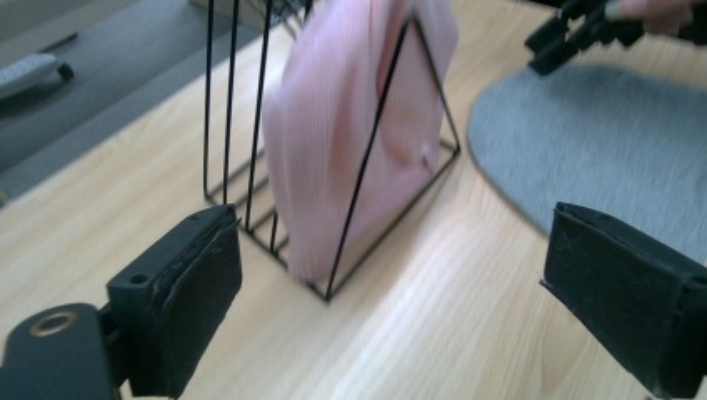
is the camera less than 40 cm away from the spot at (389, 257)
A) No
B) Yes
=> B
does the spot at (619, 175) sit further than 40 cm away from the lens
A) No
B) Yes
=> A
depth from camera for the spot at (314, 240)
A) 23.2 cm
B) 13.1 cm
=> A
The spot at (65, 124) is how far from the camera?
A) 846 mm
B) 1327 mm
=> B
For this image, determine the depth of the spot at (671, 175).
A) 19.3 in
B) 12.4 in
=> B
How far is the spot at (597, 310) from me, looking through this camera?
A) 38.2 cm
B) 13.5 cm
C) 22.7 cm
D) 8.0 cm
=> D
